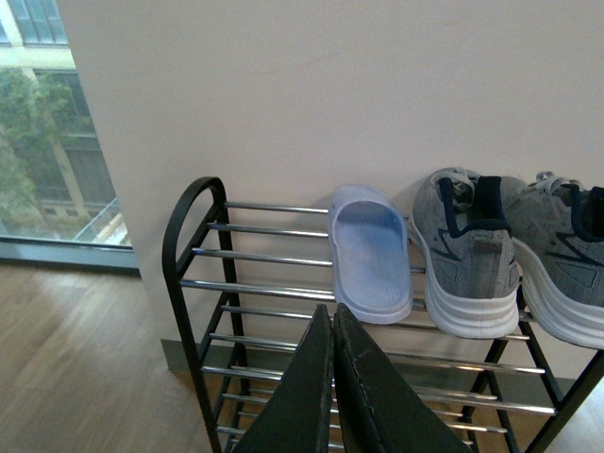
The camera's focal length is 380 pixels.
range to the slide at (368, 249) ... 44 cm
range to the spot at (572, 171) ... 50 cm
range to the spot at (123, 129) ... 55 cm
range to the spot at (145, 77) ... 50 cm
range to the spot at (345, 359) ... 8 cm
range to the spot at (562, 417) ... 47 cm
